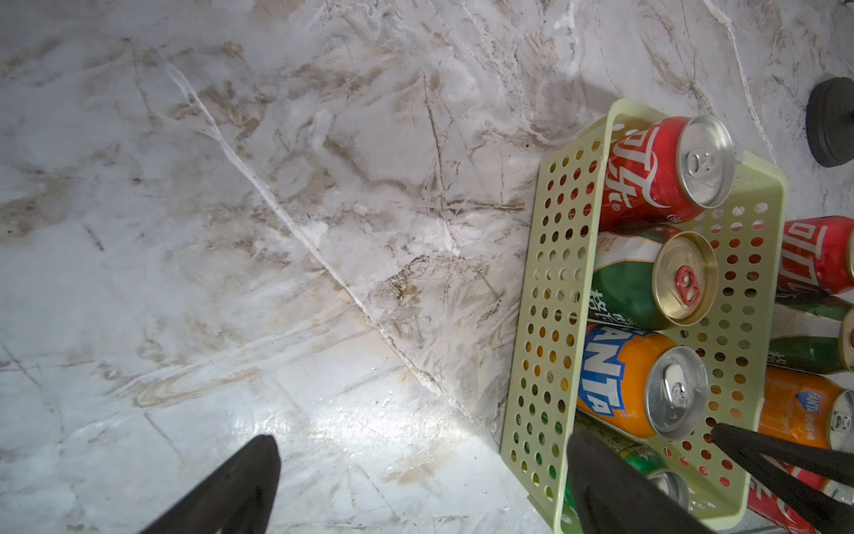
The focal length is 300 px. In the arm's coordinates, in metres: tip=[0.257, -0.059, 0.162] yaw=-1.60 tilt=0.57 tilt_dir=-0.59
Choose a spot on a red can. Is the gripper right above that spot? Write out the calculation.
Red can: at (671, 163)
Spot straight below the gripper: (361, 347)
Gap right in the image ≈ 0.167 m
Gap up in the image ≈ 0.114 m
Image right, in the arm's axes = (cos(yaw), sin(yaw)) = (cos(-1.60), sin(-1.60)) = (-0.029, -1.000)
Image up, in the arm's axes = (-sin(yaw), cos(yaw)) = (1.000, -0.029)
Move = gap right × image right + gap up × image up = 0.167 × (-0.029, -1.000) + 0.114 × (1.000, -0.029) = (0.109, -0.170) m
Goal = tip + move = (0.257, -0.059) + (0.109, -0.170) = (0.366, -0.229) m
Length of the move = √(0.109² + (-0.170)²) = 0.202 m
Lined up (within 0.02 m)? 0.202 ≥ 0.02, so no
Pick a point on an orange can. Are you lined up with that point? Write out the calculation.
Orange can: at (645, 381)
Spot straight below the gripper: (361, 347)
Gap right in the image ≈ 0.147 m
Gap up in the image ≈ -0.006 m
Image right, in the arm's axes = (cos(yaw), sin(yaw)) = (cos(-1.60), sin(-1.60)) = (-0.029, -1.000)
Image up, in the arm's axes = (-sin(yaw), cos(yaw)) = (1.000, -0.029)
Move = gap right × image right + gap up × image up = 0.147 × (-0.029, -1.000) + (-0.006) × (1.000, -0.029) = (-0.010, -0.147) m
Goal = tip + move = (0.257, -0.059) + (-0.010, -0.147) = (0.247, -0.206) m
Length of the move = √((-0.010)² + (-0.147)²) = 0.147 m
Lined up (within 0.02 m)? 0.147 ≥ 0.02, so no
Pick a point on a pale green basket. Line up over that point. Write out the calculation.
Pale green basket: at (743, 227)
Spot straight below the gripper: (361, 347)
Gap right in the image ≈ 0.340 m
Gap up in the image ≈ 0.095 m
Image right, in the arm's axes = (cos(yaw), sin(yaw)) = (cos(-1.60), sin(-1.60)) = (-0.029, -1.000)
Image up, in the arm's axes = (-sin(yaw), cos(yaw)) = (1.000, -0.029)
Move = gap right × image right + gap up × image up = 0.340 × (-0.029, -1.000) + 0.095 × (1.000, -0.029) = (0.085, -0.343) m
Goal = tip + move = (0.257, -0.059) + (0.085, -0.343) = (0.342, -0.402) m
Length of the move = √(0.085² + (-0.343)²) = 0.353 m
Lined up before moving (within 0.02 m)? 0.353 ≥ 0.02, so no
